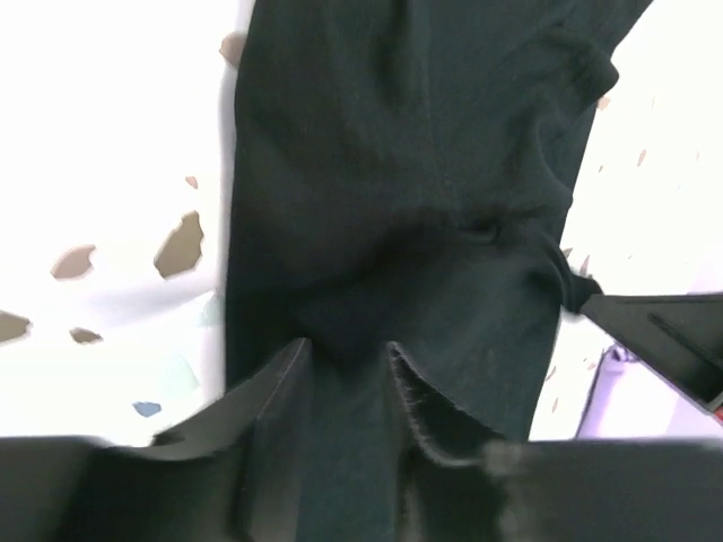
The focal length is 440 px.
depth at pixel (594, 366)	43.4 cm
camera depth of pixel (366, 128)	17.8 cm
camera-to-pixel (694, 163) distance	43.4 cm
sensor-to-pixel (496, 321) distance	27.9 cm
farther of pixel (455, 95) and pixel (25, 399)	pixel (455, 95)
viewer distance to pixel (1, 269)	12.5 cm
